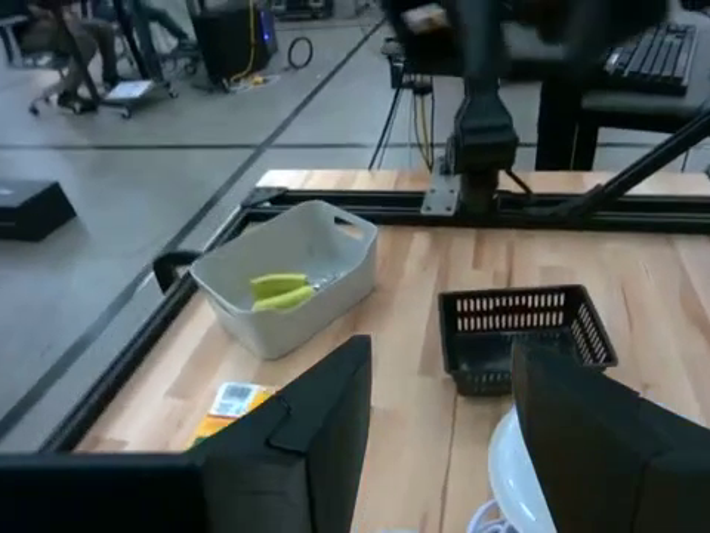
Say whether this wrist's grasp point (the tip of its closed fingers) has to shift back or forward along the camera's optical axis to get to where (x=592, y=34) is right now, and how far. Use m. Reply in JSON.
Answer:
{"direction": "forward", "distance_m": 0.083}

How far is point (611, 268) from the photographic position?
57.7 centimetres

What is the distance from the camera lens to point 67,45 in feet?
11.940

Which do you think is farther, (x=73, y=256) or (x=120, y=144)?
(x=120, y=144)

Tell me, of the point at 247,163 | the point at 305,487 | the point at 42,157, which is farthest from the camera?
the point at 42,157

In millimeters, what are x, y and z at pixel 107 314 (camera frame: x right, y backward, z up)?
(-1005, -2040, -197)

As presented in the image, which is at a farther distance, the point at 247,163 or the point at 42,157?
the point at 42,157

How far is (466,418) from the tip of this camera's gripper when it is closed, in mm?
366

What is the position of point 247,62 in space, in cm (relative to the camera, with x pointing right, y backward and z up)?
(-92.9, -430.0, 178.5)

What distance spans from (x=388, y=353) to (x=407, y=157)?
232.4cm

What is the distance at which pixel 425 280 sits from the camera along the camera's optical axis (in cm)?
61.2

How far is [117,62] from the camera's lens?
13.771 ft

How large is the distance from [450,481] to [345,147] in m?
2.762

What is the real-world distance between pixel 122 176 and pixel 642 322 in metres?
3.178

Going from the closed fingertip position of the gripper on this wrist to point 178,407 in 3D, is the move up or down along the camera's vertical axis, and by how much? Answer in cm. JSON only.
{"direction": "down", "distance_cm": 12.5}

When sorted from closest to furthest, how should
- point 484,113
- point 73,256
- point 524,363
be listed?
point 524,363
point 484,113
point 73,256

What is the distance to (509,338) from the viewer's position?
19.96 inches

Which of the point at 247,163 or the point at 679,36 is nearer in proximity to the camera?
the point at 679,36

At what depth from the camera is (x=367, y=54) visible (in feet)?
15.241

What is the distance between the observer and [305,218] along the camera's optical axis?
667mm

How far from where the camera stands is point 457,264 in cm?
62.8

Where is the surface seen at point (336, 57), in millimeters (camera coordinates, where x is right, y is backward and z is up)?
(-167, -4626, 2006)

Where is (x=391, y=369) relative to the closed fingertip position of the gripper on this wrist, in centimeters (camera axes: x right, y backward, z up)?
(1.9, -39.5, -8.8)

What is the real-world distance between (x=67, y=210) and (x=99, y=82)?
74.54 inches

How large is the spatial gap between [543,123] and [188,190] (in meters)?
2.312

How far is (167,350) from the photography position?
57.7 centimetres

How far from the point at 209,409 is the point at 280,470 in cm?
48.4
